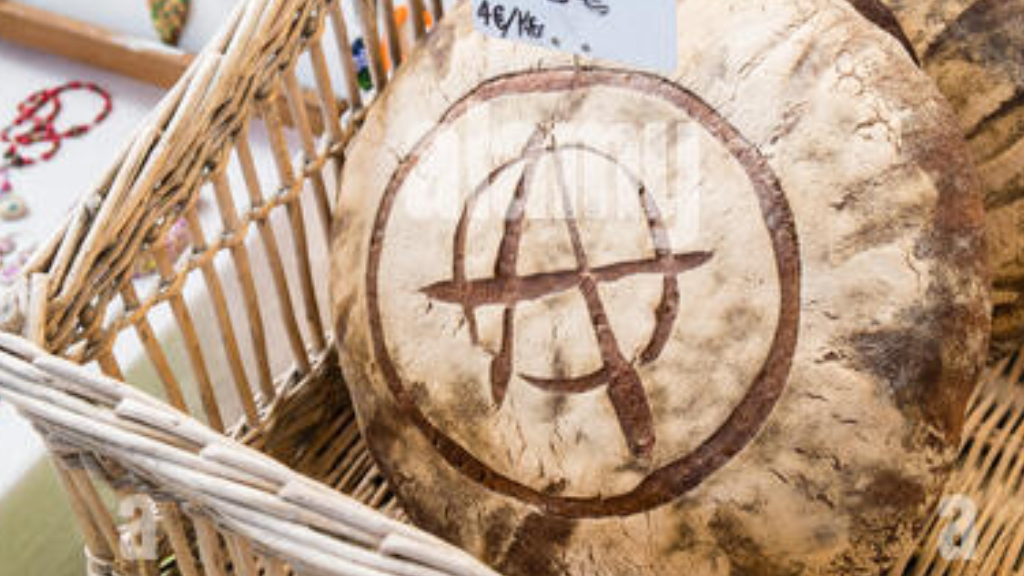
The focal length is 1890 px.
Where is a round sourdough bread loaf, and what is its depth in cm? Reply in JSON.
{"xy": [670, 290], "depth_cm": 90.3}
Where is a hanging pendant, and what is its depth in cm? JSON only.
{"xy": [167, 1], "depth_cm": 158.5}
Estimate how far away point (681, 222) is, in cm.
90.1
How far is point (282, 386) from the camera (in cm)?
110.7
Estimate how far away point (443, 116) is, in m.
0.992
